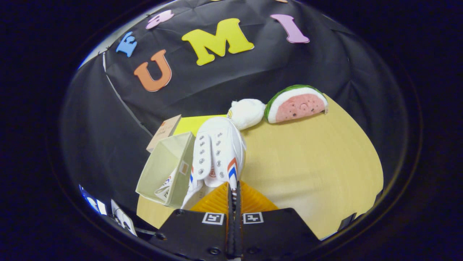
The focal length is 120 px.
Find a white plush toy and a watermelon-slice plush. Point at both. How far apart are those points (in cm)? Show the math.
White plush toy: at (245, 114), depth ~ 48.1 cm
Watermelon-slice plush: at (299, 102), depth ~ 40.4 cm
Offset in the image plane ~ 22.7 cm
Depth offset = 48.1 - 40.4 = 7.7 cm
Total distance = sqrt(offset in the image plane**2 + depth offset**2) = sqrt(22.7**2 + 7.7**2) = 24.0 cm
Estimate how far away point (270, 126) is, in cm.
53.2
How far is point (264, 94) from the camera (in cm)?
71.6
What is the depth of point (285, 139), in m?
0.436
